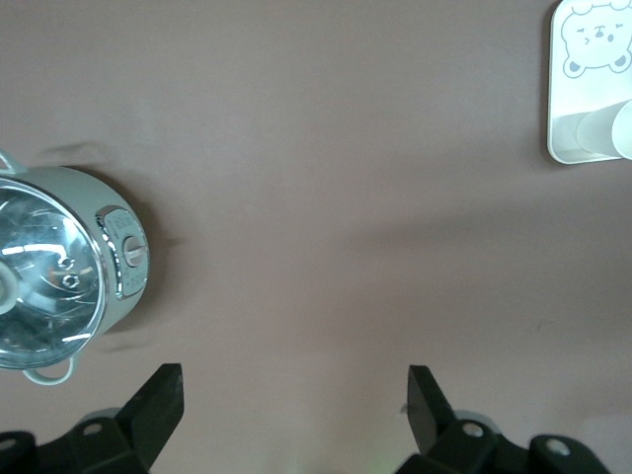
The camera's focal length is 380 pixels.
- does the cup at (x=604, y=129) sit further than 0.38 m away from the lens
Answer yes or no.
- yes
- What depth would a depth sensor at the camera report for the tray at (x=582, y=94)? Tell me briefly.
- Close to 0.533 m.
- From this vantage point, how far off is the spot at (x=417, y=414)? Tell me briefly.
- Roughly 0.137 m from the viewpoint.
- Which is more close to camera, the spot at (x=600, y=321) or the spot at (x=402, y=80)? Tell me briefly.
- I'd say the spot at (x=402, y=80).
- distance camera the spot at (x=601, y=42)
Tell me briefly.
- Around 0.518 m.
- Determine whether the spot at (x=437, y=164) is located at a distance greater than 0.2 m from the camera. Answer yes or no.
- yes
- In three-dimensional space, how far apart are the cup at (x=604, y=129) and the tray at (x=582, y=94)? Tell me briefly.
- approx 0.086 m
